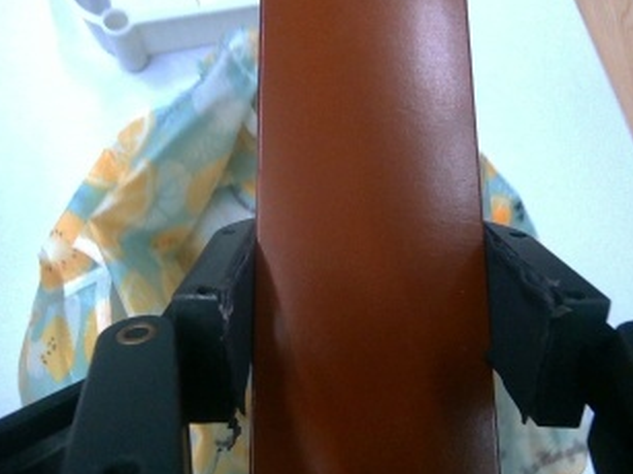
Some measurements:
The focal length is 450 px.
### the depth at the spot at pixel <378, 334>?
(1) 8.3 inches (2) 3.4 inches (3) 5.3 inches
(2) 3.4 inches

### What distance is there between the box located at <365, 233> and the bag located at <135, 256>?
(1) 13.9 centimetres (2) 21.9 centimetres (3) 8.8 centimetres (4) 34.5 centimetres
(1) 13.9 centimetres

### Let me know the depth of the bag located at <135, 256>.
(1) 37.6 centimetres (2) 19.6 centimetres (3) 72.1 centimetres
(2) 19.6 centimetres

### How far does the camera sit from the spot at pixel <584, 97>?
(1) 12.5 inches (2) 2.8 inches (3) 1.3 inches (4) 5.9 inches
(1) 12.5 inches

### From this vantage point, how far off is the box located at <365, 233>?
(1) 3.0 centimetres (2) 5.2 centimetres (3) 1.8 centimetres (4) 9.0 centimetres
(4) 9.0 centimetres

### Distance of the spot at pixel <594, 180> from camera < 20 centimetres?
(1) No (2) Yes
(1) No

